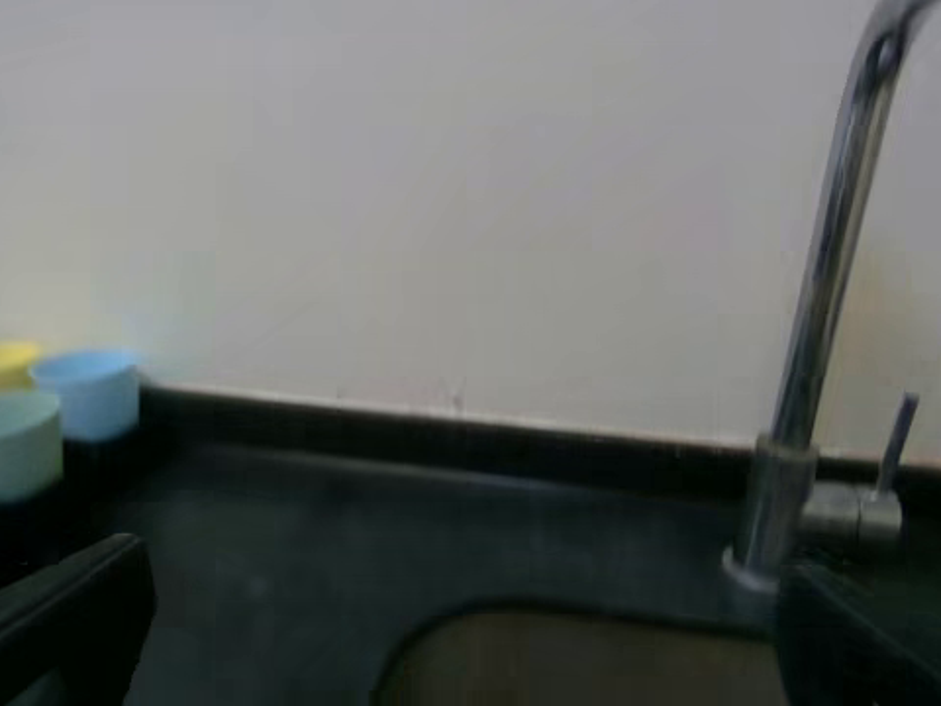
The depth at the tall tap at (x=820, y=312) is 36.4 cm.
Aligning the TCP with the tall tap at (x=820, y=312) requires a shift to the right.
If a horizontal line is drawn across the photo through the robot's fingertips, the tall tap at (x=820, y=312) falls above it.
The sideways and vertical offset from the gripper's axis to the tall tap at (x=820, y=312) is 19.8 cm right and 7.3 cm down.
